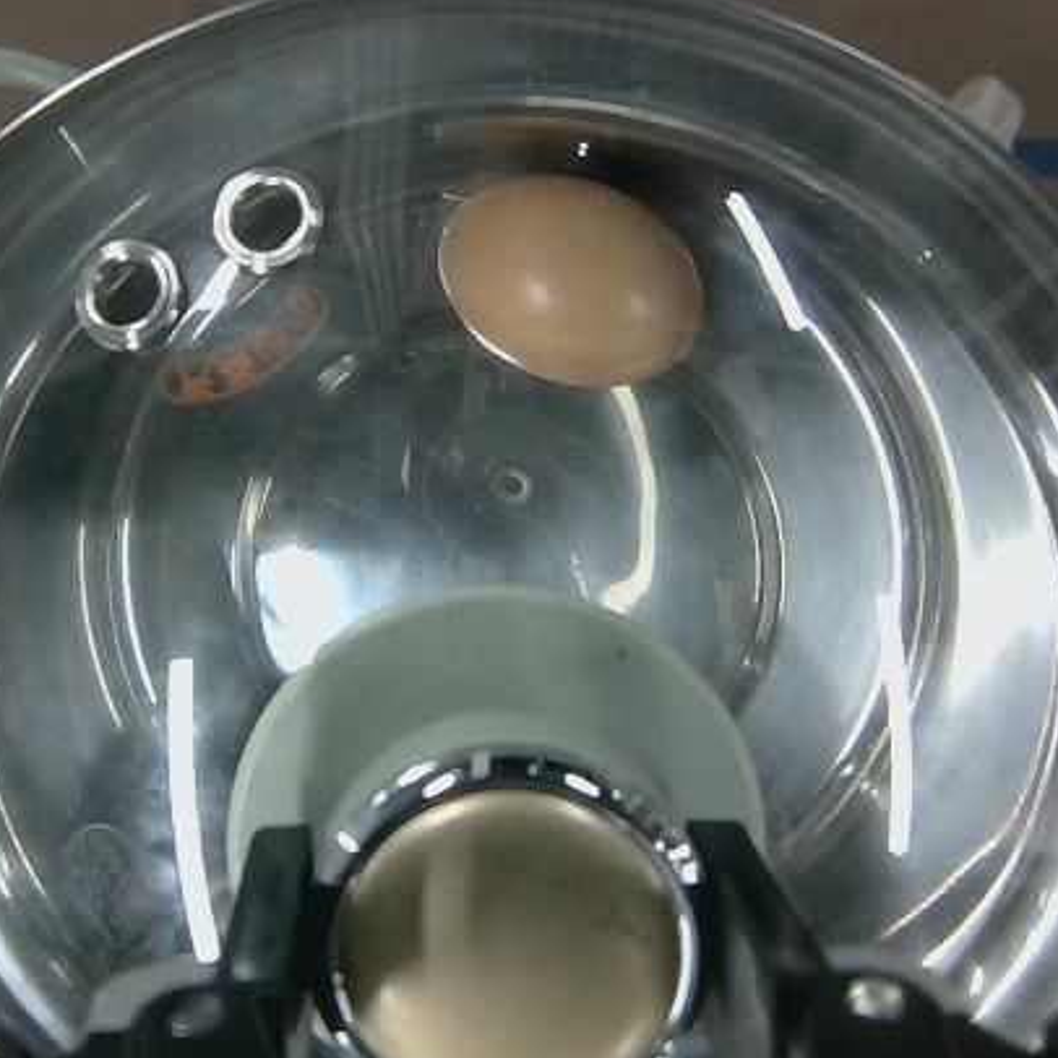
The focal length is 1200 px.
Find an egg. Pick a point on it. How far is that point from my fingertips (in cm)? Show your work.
Where the fingertips would meet: pixel (498, 900), depth ≈ 16.0 cm
Egg: pixel (566, 274), depth ≈ 24.6 cm
Ahead = object depth - fingertip depth = 24.6 - 16.0 = 8.6 cm
Right of the fingertips ≈ 2.0 cm
Down from the fingertips ≈ -9.5 cm
Distance = sqrt(ahead^2 + right^2 + down^2) = sqrt(8.6^2 + 2.0^2 + (-9.5)^2) = 13.0 cm
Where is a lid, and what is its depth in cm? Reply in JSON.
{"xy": [22, 558], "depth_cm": 23.3}
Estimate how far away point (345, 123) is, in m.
0.210
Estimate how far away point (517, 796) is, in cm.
13.8
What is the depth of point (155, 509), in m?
0.262
